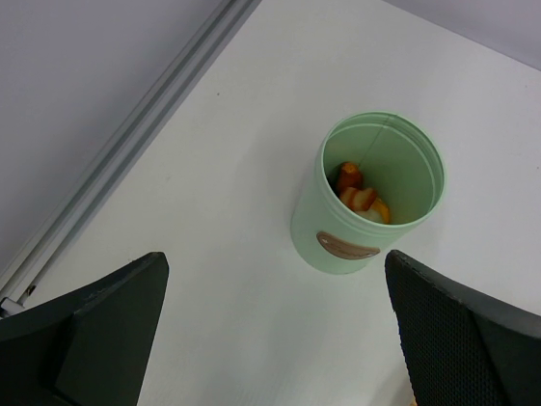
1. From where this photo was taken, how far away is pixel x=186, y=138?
About 47.1 centimetres
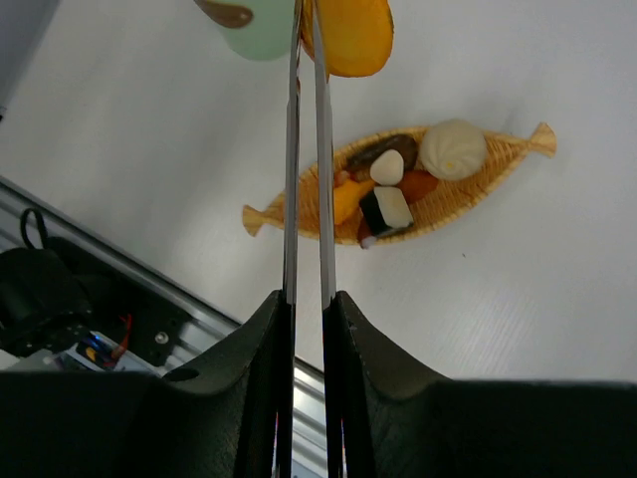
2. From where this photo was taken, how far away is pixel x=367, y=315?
About 40.7 centimetres
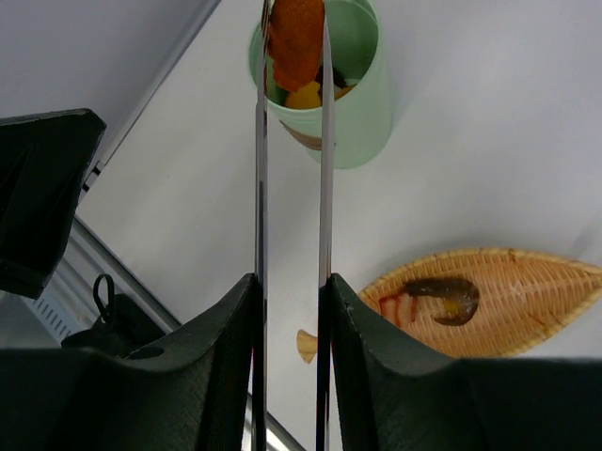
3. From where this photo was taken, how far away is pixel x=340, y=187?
About 41.2 centimetres
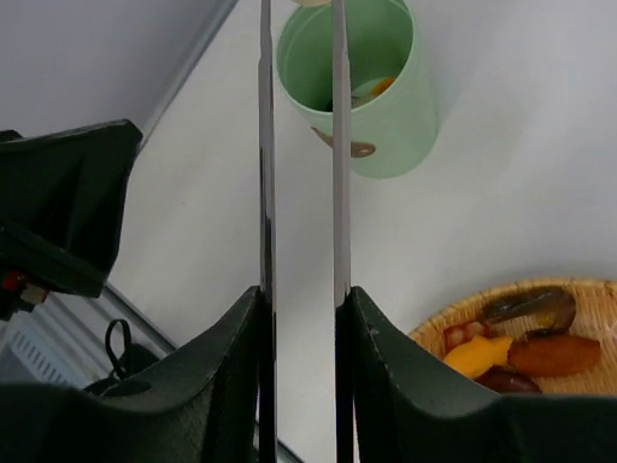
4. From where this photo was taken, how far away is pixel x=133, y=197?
About 56.4 centimetres
